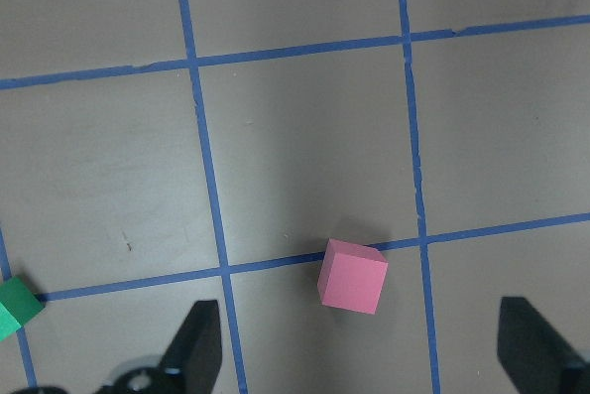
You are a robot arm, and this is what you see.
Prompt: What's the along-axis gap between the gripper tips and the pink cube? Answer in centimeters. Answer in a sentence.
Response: Only counting the approach direction, the pink cube is forward of the fingertip plane by 31.4 cm.

